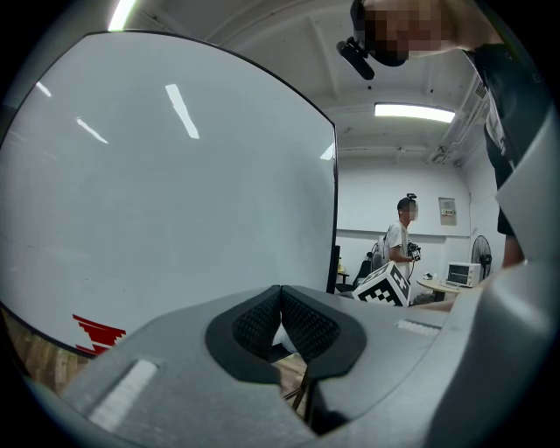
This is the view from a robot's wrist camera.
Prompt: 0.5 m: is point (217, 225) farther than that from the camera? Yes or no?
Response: No

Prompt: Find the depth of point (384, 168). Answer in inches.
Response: Approximately 88.8 in

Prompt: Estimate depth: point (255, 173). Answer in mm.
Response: Approximately 289 mm

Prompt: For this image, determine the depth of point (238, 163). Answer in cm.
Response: Approximately 26.5 cm

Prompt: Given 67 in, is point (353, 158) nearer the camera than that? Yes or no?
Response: No

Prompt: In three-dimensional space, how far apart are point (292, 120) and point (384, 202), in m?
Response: Approximately 2.761 m

